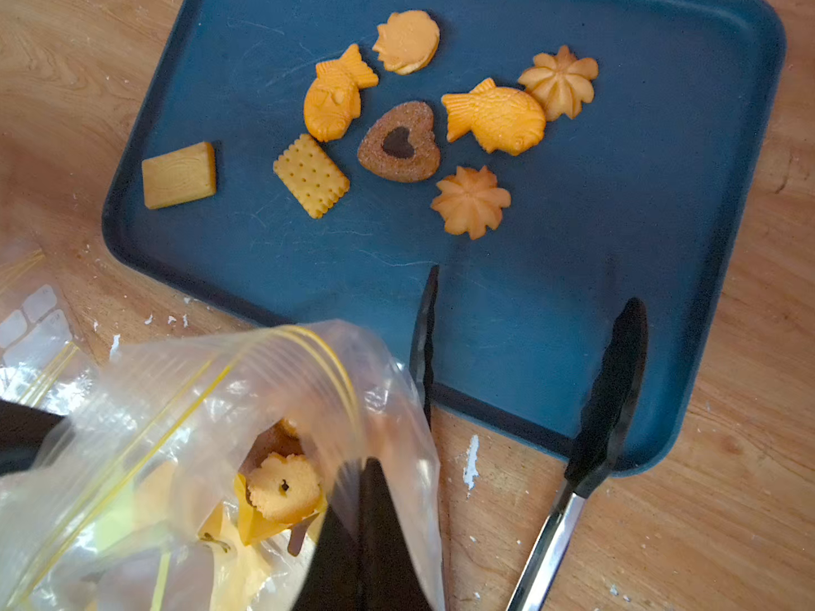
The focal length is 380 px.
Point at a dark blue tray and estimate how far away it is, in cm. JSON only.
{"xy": [591, 243], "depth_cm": 22.2}
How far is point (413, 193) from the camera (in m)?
0.244
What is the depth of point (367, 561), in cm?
6.5
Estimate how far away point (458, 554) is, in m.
0.218
